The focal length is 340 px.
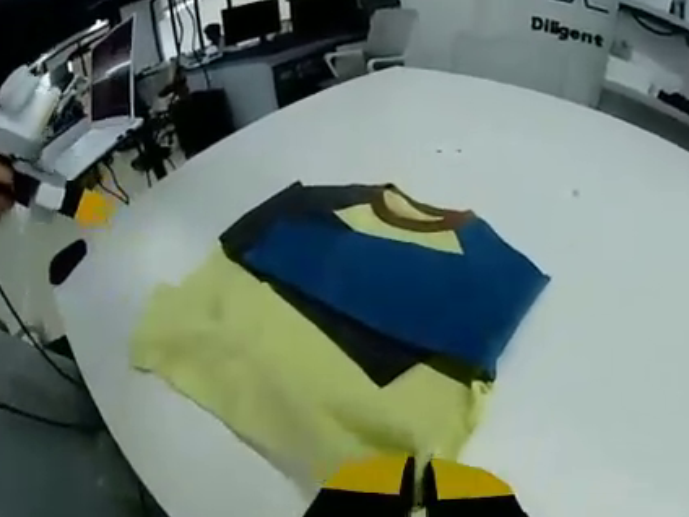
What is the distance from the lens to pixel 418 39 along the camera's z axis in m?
1.846

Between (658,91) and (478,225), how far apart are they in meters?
2.020

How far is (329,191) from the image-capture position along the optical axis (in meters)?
0.475

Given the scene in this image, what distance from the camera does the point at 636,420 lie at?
0.183 metres

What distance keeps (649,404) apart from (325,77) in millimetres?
2584

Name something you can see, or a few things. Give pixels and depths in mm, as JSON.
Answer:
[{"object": "garment", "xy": [351, 301], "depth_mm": 319}]

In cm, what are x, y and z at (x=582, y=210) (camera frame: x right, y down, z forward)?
(32.3, -7.8, 39.0)

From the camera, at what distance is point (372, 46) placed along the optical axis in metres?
2.080

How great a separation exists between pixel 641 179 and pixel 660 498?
56.5 cm

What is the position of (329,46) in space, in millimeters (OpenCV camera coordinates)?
(-187, -1546, 2163)

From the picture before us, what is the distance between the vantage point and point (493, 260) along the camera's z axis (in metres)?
0.333

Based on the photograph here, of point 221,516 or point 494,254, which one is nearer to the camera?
point 221,516

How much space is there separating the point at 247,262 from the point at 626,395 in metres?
0.408

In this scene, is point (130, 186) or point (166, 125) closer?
point (130, 186)

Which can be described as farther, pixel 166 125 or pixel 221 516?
pixel 166 125

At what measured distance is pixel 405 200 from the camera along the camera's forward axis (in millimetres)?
429

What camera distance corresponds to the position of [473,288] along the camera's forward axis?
1.003ft

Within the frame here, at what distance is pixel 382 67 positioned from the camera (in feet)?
6.150
